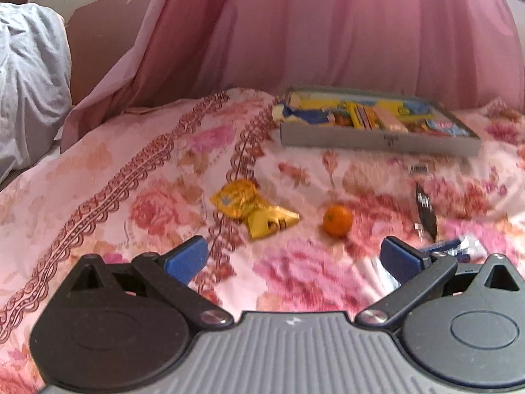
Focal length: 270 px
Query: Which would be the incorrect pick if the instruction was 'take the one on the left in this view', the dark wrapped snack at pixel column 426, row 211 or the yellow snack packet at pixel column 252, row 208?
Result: the dark wrapped snack
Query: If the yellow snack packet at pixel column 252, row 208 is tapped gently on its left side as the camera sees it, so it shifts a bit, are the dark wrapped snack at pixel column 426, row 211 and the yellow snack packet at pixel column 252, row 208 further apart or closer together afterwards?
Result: closer together
